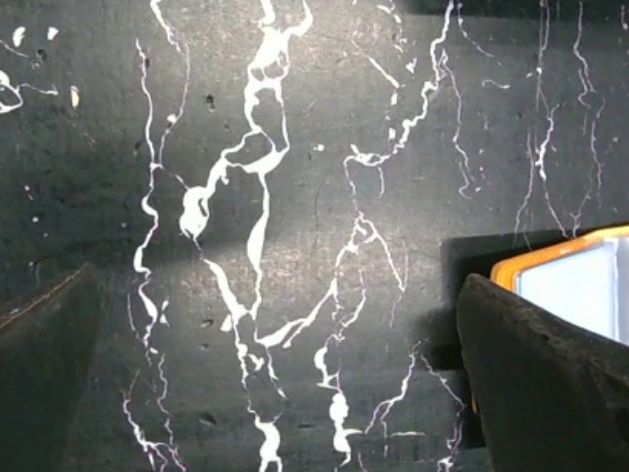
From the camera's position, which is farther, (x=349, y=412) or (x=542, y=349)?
(x=349, y=412)

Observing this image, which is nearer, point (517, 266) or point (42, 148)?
point (42, 148)

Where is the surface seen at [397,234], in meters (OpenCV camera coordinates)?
(0.036, -0.001, 0.266)

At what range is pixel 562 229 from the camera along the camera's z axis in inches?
11.32

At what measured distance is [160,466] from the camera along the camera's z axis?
25.9cm

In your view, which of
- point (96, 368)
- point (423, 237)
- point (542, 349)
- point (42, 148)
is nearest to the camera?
point (542, 349)

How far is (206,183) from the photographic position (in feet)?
0.79

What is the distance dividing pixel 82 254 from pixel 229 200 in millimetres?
62

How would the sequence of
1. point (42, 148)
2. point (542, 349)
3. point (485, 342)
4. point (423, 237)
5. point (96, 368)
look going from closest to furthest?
point (542, 349) < point (485, 342) < point (42, 148) < point (96, 368) < point (423, 237)

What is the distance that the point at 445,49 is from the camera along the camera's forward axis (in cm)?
25.5

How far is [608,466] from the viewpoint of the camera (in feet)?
0.27

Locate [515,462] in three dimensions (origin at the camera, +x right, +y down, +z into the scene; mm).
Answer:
(37, 42, 115)

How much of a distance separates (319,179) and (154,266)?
7.6 cm

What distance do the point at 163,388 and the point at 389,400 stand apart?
102 millimetres

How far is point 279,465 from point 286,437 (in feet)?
0.04

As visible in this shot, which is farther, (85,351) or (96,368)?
(96,368)

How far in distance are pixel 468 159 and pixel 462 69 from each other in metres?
0.04

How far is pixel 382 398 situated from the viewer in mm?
280

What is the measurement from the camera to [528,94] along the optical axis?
0.27 metres

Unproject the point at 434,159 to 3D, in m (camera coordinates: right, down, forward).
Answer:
(0.052, -0.034, 0.264)

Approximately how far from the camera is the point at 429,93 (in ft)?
0.84

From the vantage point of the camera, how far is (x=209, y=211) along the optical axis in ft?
0.80

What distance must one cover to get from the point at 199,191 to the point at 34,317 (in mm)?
134
